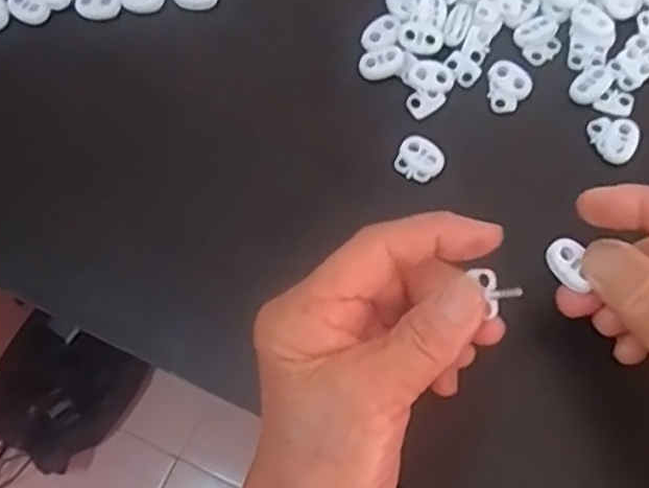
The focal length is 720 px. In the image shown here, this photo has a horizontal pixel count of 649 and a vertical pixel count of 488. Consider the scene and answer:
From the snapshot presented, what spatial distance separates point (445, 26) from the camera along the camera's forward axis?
357mm

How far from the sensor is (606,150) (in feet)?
1.08

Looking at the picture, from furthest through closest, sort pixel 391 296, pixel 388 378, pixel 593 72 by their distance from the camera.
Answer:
1. pixel 593 72
2. pixel 391 296
3. pixel 388 378

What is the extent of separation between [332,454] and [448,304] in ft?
0.21

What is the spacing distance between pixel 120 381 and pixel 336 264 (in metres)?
0.89

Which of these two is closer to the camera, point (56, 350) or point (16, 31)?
point (16, 31)

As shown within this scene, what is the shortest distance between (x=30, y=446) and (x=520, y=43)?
939mm

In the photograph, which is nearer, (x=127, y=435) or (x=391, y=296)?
(x=391, y=296)

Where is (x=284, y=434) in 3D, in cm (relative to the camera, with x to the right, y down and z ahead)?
(-1.3, 6.2, 23.5)

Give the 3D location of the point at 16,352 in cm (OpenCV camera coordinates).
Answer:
(-44.5, 15.9, 109.5)

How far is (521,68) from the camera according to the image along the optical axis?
34.8cm

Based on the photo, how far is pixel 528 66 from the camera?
0.35 m

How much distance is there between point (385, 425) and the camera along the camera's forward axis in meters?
0.23

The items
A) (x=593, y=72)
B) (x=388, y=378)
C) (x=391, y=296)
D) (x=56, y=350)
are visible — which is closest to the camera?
(x=388, y=378)

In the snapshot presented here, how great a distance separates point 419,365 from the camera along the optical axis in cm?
24.1

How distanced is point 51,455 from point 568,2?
906mm

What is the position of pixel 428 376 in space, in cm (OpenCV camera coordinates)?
(3.6, 4.5, 24.2)

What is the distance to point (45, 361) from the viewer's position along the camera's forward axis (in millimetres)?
1061

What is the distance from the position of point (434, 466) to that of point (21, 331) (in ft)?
2.94

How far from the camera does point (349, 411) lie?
0.754 feet

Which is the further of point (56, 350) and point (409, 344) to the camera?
point (56, 350)

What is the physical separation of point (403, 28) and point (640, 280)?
0.18 metres

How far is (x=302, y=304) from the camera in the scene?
0.24 meters
